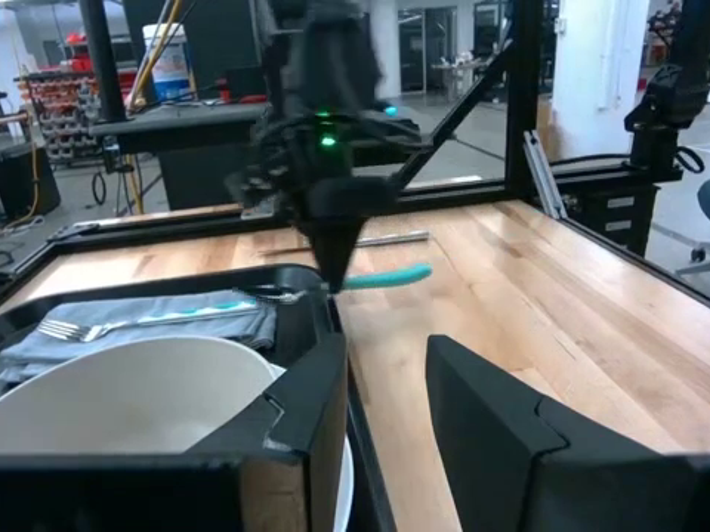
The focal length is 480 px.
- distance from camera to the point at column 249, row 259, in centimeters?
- 62.5 cm
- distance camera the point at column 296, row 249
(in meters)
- 0.646 m
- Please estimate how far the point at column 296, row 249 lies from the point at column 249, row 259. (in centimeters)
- 6.5 cm
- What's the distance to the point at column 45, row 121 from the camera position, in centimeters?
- 351.5 cm
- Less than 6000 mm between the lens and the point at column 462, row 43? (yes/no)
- yes
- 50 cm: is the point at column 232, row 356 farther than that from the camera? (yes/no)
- no
